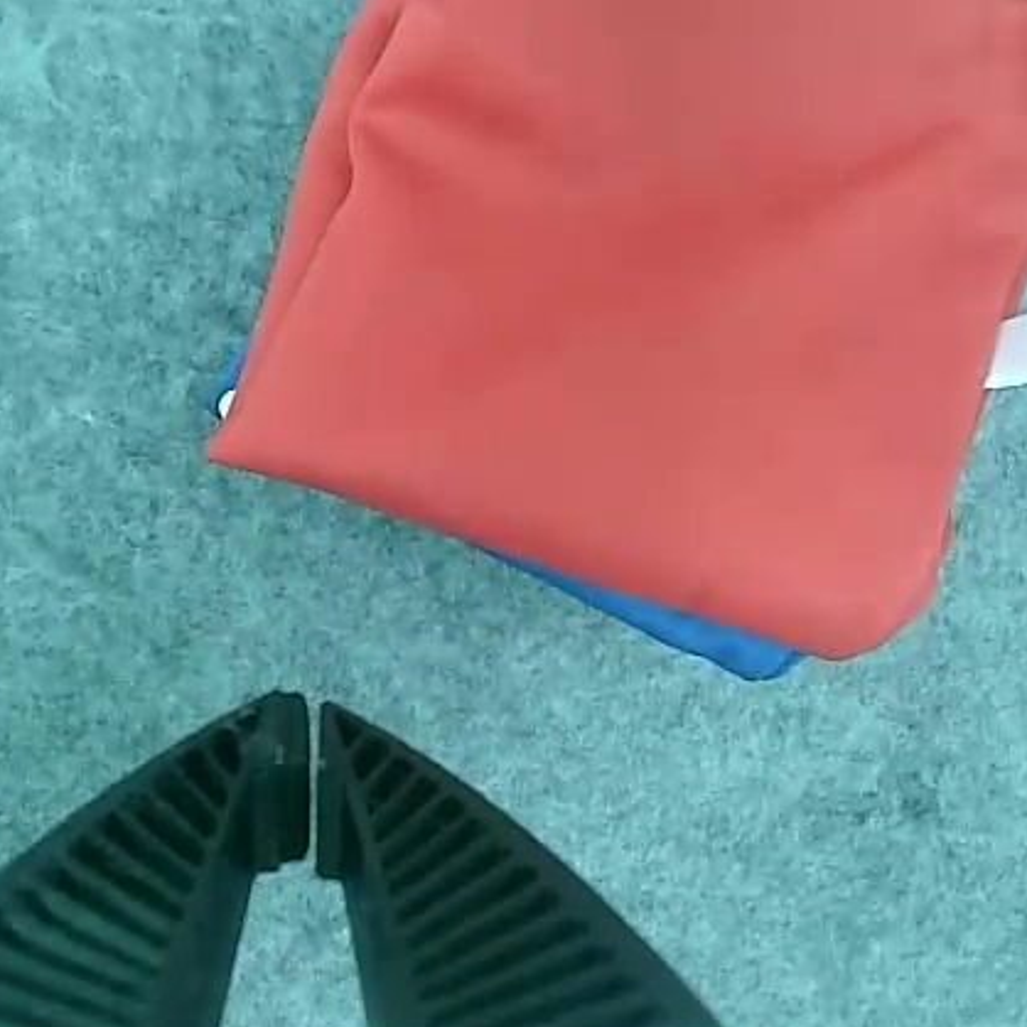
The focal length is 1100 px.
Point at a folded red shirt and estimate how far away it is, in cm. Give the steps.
Location: (686, 281)
Opposite edges: (327, 89), (1004, 321)
Span in the image = sqrt((1004 - 327)^2 + (321 - 89)^2) = 716 px
Physical span: about 14.0 cm
Distance = focal length * physical span / span in the image = 1100 * 14.0 / 716 = 21.5 cm
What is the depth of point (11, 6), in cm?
23.4
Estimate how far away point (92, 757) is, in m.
0.262
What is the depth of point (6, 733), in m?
0.257
